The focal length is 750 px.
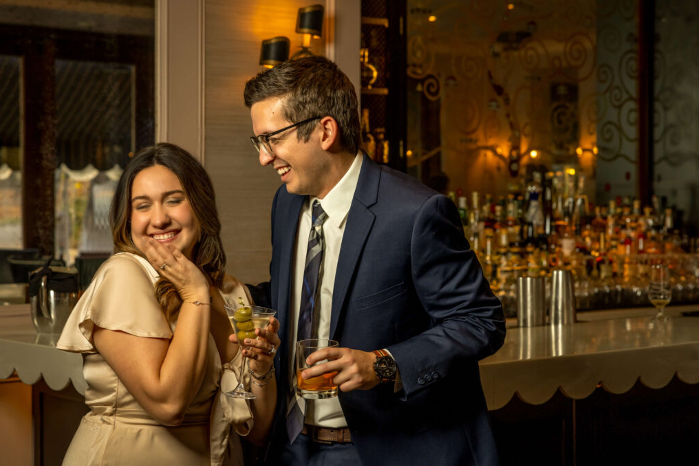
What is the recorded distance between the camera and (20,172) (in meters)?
3.87

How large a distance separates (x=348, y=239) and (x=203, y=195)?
43 cm

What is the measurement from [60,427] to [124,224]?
1.57 meters

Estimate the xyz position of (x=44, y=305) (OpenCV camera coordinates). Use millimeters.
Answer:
(-1201, 287, 2933)

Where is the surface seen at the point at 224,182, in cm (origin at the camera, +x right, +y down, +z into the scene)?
(-68, -28, 407)

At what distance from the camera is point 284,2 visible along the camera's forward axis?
13.6 feet

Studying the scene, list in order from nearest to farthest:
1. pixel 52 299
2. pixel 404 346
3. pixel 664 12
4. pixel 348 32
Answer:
pixel 404 346, pixel 52 299, pixel 348 32, pixel 664 12

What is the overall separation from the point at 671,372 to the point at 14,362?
2.53 metres

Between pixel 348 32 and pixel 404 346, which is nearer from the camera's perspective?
pixel 404 346

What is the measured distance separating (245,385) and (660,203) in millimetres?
4590

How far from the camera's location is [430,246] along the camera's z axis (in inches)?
67.1

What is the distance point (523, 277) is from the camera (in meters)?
3.46

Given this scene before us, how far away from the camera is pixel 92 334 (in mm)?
1736

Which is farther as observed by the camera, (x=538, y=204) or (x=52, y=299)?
(x=538, y=204)

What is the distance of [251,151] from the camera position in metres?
4.12

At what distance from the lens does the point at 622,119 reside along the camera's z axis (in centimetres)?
537

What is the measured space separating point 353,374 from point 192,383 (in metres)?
0.41

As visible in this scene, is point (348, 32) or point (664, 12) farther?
point (664, 12)

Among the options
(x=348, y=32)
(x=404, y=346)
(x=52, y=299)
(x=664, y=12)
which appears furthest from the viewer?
(x=664, y=12)

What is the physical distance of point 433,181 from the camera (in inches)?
185

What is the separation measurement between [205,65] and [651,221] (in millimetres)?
3173

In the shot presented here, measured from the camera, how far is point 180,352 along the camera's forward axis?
5.60ft

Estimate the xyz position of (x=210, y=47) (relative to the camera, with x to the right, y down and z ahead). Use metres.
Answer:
(-0.74, -0.99, 3.97)
